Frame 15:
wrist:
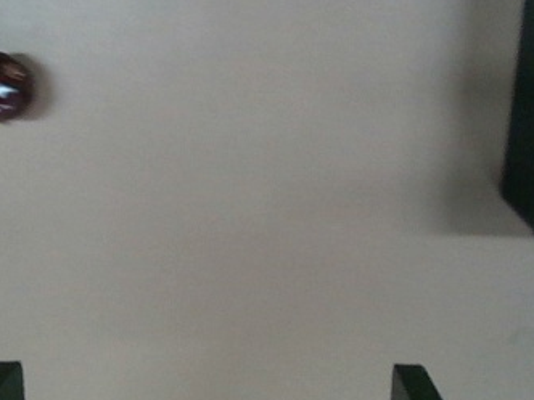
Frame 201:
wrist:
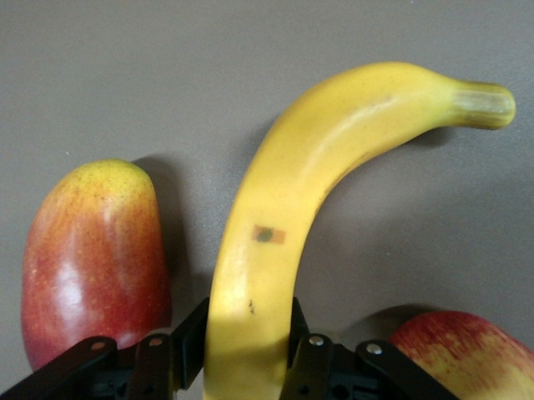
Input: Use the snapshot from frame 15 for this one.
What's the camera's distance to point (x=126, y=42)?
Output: The depth is 54.1cm.
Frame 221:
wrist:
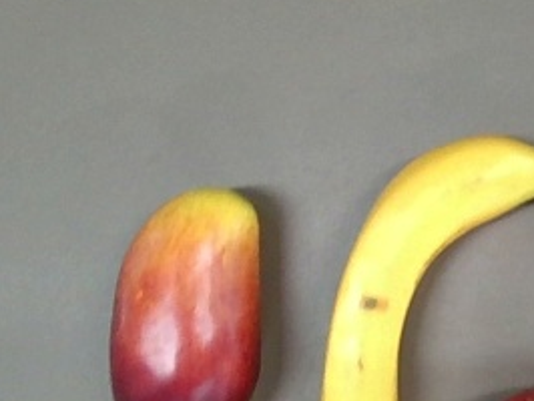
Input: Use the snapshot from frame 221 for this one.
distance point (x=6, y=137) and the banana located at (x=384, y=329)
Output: About 21.8cm, straight-line.
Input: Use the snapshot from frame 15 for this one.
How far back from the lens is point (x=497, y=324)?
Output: Its depth is about 62.0cm.
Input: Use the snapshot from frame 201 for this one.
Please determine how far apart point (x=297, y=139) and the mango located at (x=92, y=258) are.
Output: Roughly 9.6cm.
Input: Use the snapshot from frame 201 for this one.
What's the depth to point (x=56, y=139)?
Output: 18.8cm or so.
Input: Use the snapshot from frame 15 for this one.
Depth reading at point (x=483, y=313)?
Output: Around 61.6cm.
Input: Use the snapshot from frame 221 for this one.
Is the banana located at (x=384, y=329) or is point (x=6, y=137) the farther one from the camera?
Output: Point (x=6, y=137) is deeper.
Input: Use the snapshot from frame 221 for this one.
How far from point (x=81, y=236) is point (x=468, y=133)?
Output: About 19.6cm, straight-line.
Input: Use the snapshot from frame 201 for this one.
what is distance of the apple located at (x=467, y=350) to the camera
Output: Close to 12.2cm.
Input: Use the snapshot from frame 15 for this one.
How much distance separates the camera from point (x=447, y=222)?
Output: 59.1cm.
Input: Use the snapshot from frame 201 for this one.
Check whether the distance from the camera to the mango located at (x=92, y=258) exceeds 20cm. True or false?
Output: false
